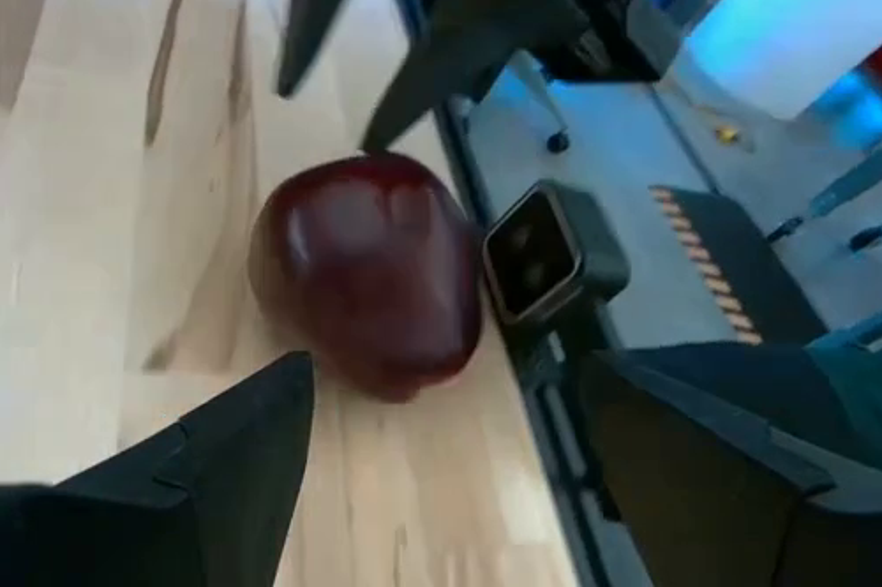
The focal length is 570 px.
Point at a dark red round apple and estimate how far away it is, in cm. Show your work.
Location: (364, 260)
Edge pixels: (312, 168), (427, 382)
Size in the image = √((427 - 312)² + (382 - 168)²) = 243 px
Actual size ≈ 6.9 cm
Depth = focal length · actual size / size in the image = 570 · 6.9 / 243 = 16.2 cm
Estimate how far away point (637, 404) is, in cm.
8.2
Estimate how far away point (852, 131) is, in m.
2.551
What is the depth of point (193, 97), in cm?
24.0
